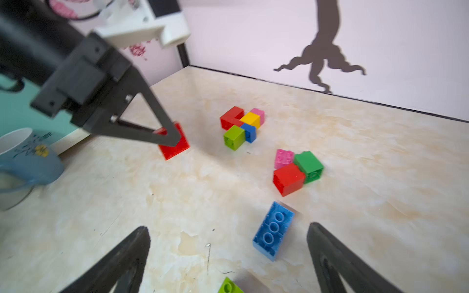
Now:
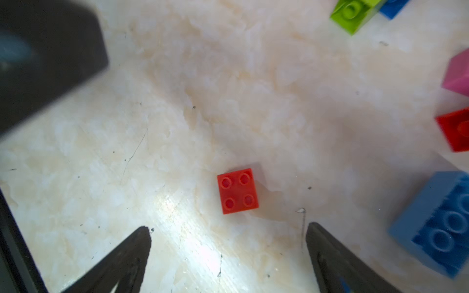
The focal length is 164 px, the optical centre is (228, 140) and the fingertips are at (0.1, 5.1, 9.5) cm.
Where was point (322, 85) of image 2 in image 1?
[221, 174]
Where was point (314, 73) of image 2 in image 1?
[217, 169]
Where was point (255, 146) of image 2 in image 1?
[184, 211]
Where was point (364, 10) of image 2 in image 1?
[232, 141]
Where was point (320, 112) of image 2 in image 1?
[220, 187]
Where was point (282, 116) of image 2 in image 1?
[201, 192]
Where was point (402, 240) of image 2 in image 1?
[254, 244]
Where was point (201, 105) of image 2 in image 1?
[157, 193]
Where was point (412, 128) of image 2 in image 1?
[263, 188]
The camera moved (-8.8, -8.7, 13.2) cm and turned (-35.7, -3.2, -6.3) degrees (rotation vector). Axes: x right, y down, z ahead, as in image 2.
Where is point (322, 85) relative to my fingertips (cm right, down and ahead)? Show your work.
Same point in image 1: (221, 174)
Lens distortion: small
With the camera's turn undone = (221, 174) rotated by (35.7, 3.2, 6.3) degrees = (232, 67)
Shift in x = 232 - 322 = -90 px
Pixels from centre = 232 - 228 = 4 px
Depth = (focal length · move right - pixels from centre · move ahead) / shift = (164 · (-8.8) - 4 · 13.2) / (-90) = (-1443.2 - 52.8) / (-90) = -1496 / (-90) = 16.6 cm
Right of the camera ≈ 9.6 cm
Down from the camera ≈ -5.3 cm
Offset = (right, down, depth) - fingertips = (9.6, -5.3, 16.6) - (0.1, 5.1, 9.5) = (9.5, -10.4, 7.1) cm
Between the fingers? no
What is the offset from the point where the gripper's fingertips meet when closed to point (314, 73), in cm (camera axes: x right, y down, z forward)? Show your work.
Same point in image 1: (217, 169)
Lens distortion: small
With the camera's turn undone = (217, 169) rotated by (35.7, 3.2, 6.3) degrees = (229, 60)
Shift in x = 229 - 314 = -85 px
Pixels from centre = 229 - 228 = 1 px
Depth = (focal length · move right - pixels from centre · move ahead) / shift = (164 · (-8.8) - 1 · 13.2) / (-85) = (-1443.2 - 13.2) / (-85) = -1456.4 / (-85) = 17.1 cm
Right of the camera ≈ 8.9 cm
Down from the camera ≈ -6.5 cm
Offset = (right, down, depth) - fingertips = (8.9, -6.5, 17.1) - (0.1, 5.1, 9.5) = (8.8, -11.6, 7.6) cm
Between the fingers? no
